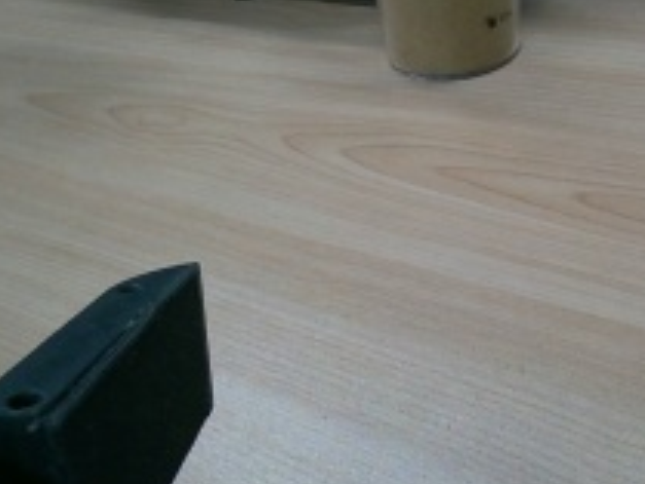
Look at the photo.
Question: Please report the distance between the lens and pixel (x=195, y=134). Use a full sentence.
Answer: The estimated depth of pixel (x=195, y=134) from the camera is 205 mm.

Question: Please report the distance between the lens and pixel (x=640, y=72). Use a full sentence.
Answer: The estimated depth of pixel (x=640, y=72) from the camera is 176 mm.

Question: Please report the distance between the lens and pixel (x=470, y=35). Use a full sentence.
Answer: The estimated depth of pixel (x=470, y=35) from the camera is 187 mm.

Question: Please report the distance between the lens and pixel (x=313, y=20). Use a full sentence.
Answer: The estimated depth of pixel (x=313, y=20) from the camera is 254 mm.

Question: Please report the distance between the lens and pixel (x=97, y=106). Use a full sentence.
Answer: The estimated depth of pixel (x=97, y=106) from the camera is 235 mm.

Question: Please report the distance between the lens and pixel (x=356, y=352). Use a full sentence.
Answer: The estimated depth of pixel (x=356, y=352) from the camera is 126 mm.

